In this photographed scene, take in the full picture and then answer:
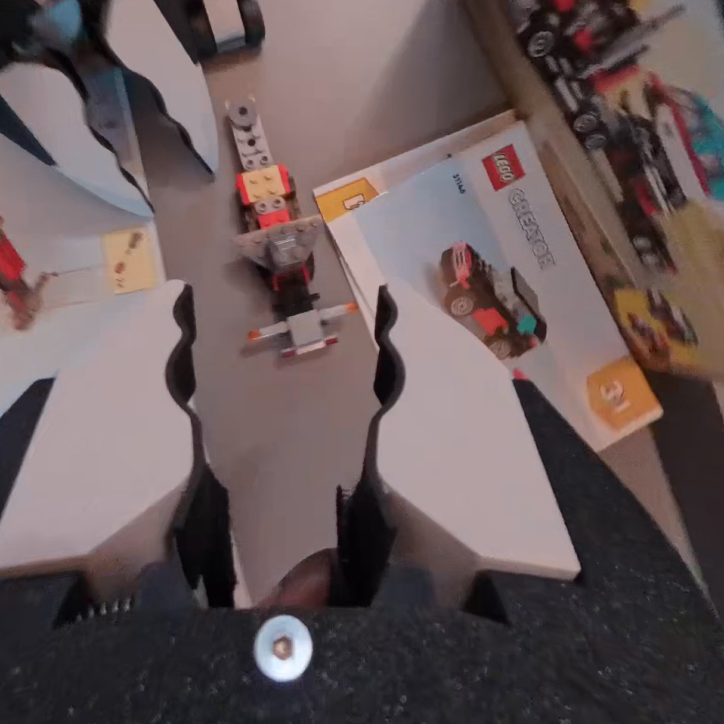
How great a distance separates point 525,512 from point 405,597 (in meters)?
0.023

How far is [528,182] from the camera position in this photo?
28.8 centimetres

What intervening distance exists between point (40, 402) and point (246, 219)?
0.194m

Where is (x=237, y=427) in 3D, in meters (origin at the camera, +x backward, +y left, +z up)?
(-0.277, 0.075, -0.037)

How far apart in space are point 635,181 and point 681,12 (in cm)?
7.4

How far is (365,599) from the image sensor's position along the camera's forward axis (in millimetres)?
305

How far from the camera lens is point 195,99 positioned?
20.9cm

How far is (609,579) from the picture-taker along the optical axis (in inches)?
2.71

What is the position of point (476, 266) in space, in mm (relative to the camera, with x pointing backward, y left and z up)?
(-290, -64, 58)

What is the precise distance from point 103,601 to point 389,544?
4.2cm

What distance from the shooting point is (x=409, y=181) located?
272 millimetres

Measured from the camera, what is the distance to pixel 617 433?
323mm

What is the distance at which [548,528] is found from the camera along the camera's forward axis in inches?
2.91

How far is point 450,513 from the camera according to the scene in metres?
0.073

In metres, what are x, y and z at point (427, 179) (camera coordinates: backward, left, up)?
(-0.274, -0.036, 0.106)

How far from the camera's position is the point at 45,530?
6.2 cm
